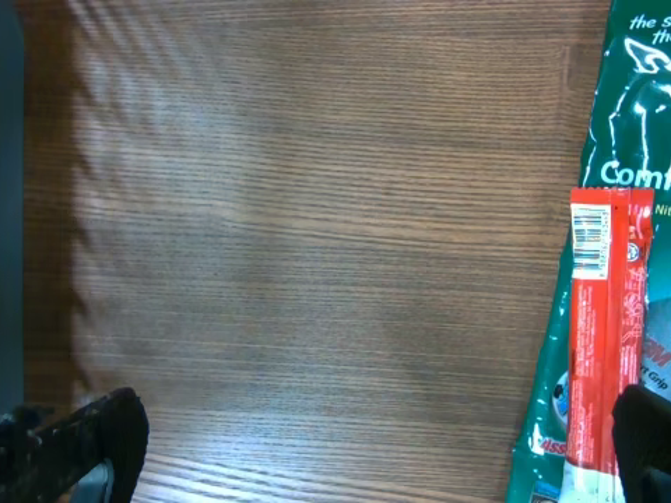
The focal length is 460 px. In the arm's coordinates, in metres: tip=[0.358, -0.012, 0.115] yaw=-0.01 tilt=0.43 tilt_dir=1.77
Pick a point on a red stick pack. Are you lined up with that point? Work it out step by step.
Red stick pack: at (610, 210)
Going straight down, the gripper lands at: (405, 314)
Error right in the picture ≈ 0.088 m
Error up in the picture ≈ 0.049 m
Picture right, in the arm's axes = (cos(yaw), sin(yaw)) = (cos(-0.01), sin(-0.01)) = (1.000, -0.010)
Picture up, in the arm's axes = (-sin(yaw), cos(yaw)) = (0.010, 1.000)
Move = error right × picture right + error up × picture up = 0.088 × (1.000, -0.010) + 0.049 × (0.010, 1.000) = (0.088, 0.048) m
Goal = tip + move = (0.358, -0.012) + (0.088, 0.048) = (0.446, 0.036) m
Length of the move = √(0.088² + 0.048²) = 0.100 m
Lined up (within 0.02 m)? 0.100 ≥ 0.02, so no
